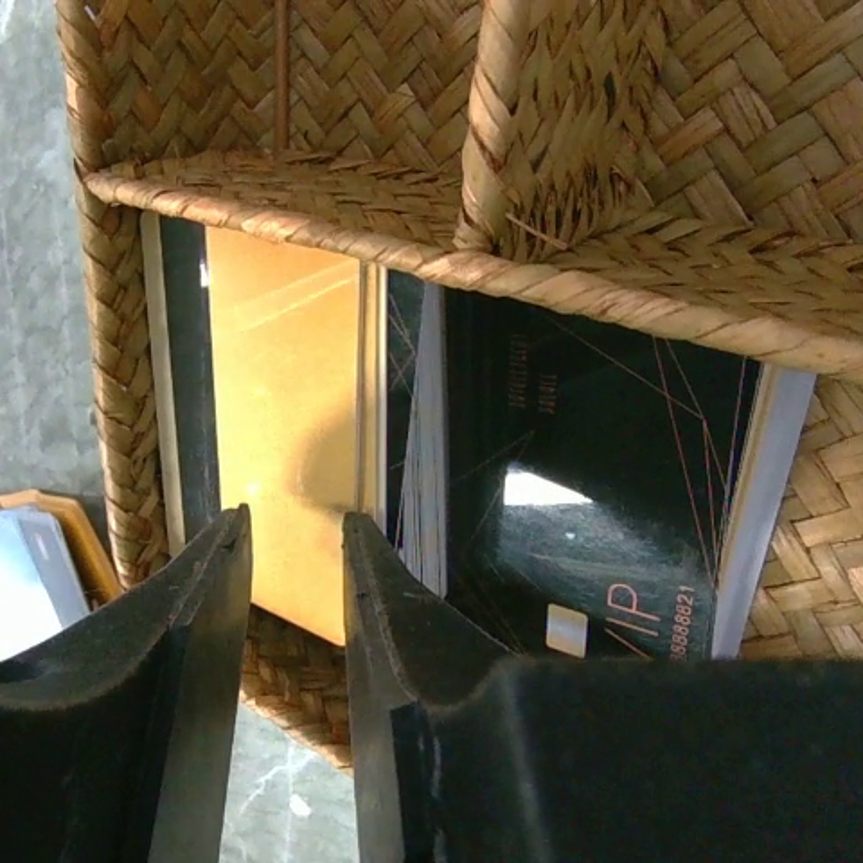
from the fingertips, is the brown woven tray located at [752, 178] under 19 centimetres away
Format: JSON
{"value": true}
